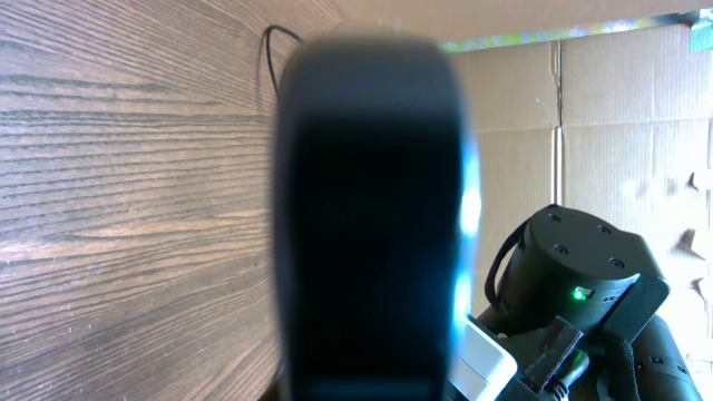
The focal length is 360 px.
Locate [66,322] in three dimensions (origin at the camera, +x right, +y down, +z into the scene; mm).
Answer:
(-195, 81, 240)

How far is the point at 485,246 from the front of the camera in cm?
95.6

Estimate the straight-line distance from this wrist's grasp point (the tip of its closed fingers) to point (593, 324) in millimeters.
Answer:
173

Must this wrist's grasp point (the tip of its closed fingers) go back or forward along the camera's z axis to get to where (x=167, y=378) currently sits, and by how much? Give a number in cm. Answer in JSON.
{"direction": "back", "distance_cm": 2.6}

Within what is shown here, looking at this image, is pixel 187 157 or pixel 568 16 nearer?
pixel 187 157

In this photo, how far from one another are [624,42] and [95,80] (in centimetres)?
102.2

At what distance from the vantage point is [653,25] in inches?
31.68

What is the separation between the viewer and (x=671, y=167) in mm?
811

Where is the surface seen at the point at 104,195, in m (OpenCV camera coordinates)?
(-0.188, -0.004, 0.266)

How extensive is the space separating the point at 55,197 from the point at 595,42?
3.414ft

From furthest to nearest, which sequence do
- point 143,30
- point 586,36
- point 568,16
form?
point 586,36
point 568,16
point 143,30

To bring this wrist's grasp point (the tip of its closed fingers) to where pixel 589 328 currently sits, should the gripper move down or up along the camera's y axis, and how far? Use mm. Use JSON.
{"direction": "down", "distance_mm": 38}

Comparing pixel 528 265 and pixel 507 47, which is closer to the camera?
pixel 528 265

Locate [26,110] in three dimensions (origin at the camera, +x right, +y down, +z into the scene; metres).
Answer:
(-0.204, -0.056, 0.221)

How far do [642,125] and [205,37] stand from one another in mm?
930

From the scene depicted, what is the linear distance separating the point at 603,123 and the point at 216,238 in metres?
0.897

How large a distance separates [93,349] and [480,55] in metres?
0.975

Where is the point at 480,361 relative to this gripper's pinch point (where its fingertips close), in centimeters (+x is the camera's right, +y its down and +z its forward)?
(4.8, 2.8, 4.3)

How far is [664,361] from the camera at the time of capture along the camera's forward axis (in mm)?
219

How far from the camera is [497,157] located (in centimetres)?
93.2

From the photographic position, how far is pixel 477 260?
37.93 inches

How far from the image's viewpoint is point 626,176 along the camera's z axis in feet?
2.759

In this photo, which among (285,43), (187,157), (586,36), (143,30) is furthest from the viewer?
(586,36)

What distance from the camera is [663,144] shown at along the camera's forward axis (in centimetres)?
81.3

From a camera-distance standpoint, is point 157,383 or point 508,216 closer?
point 157,383

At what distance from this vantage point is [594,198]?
0.867m

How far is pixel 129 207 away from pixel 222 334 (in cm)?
17.1
